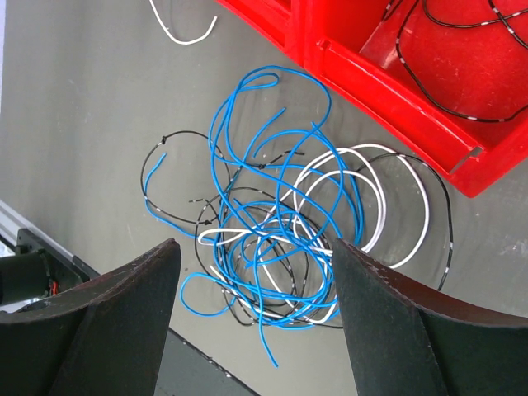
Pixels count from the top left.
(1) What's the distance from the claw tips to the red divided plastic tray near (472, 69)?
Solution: Approx. 5.9 in
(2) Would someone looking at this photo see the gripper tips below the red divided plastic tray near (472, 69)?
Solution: Yes
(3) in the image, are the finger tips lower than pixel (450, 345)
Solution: No
